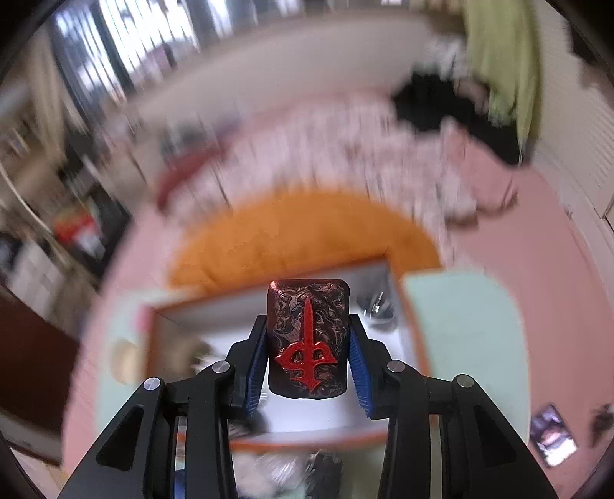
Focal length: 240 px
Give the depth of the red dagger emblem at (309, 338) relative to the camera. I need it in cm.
10.0 centimetres.
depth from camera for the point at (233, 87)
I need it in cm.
99.4 centimetres.
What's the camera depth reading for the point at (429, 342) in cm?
17.9 centimetres.
